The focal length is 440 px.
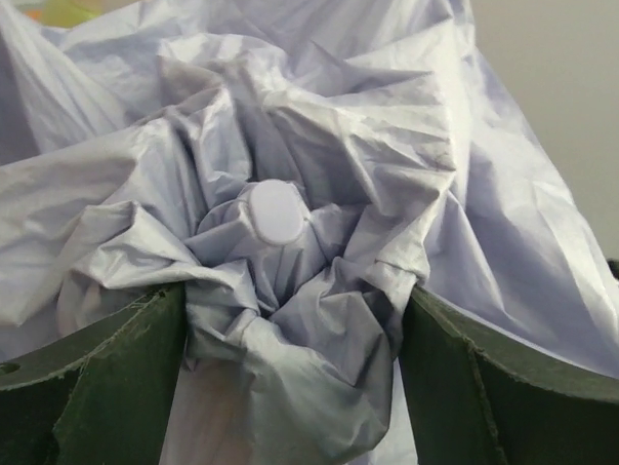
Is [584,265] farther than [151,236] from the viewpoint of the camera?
Yes

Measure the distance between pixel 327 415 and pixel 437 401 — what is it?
1.22 inches

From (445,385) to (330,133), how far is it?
0.264 feet

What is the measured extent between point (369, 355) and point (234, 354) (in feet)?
0.125

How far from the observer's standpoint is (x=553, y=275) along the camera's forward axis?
5.63 inches

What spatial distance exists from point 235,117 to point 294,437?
10.3 cm

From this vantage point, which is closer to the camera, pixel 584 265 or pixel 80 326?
pixel 80 326

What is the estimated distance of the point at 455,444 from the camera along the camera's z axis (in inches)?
3.74

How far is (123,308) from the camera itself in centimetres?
11.0

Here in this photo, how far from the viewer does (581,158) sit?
2.044 ft

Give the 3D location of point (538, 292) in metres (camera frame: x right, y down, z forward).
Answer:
(0.074, 0.019, 0.145)

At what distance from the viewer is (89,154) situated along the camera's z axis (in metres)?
0.132

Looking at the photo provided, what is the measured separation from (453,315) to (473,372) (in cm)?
2.5

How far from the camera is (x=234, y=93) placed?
0.152 m

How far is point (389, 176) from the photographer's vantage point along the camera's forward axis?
0.461 ft

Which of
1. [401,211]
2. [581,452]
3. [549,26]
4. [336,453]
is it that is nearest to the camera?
[581,452]

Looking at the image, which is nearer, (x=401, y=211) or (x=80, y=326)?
(x=80, y=326)

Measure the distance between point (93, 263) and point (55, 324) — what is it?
0.098 ft

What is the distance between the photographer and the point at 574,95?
0.590 meters

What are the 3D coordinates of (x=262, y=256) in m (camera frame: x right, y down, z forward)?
(-0.014, 0.007, 0.134)

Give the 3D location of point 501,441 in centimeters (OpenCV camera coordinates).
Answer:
(3.2, 3.5, 7.5)

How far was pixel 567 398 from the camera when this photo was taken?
5.9cm

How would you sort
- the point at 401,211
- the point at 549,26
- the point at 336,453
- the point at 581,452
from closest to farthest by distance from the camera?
1. the point at 581,452
2. the point at 336,453
3. the point at 401,211
4. the point at 549,26
